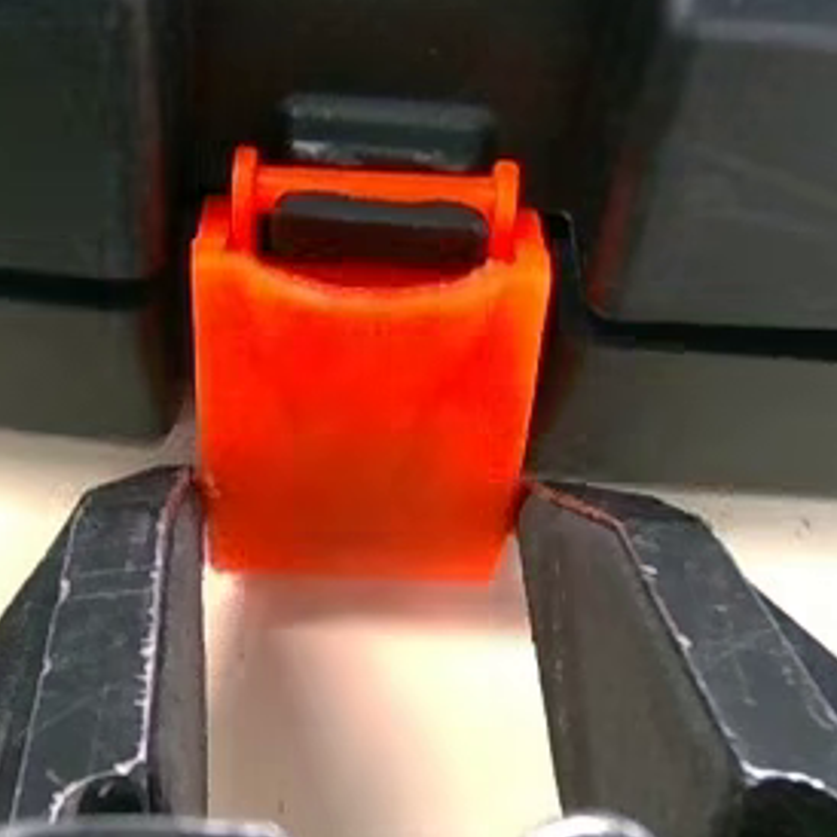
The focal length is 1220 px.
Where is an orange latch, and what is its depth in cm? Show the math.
Pixel: (365, 300)
Opposite edges: (197, 358), (536, 374)
Span in pixels = √((536 − 197)² + (374 − 358)²) = 339 px
Real span ≈ 2.6 cm
Distance = focal length × real span ÷ span in pixels = 1220 × 2.6 ÷ 339 = 9.4 cm
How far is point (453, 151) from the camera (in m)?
0.090
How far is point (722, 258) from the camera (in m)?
0.089
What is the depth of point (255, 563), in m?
0.110
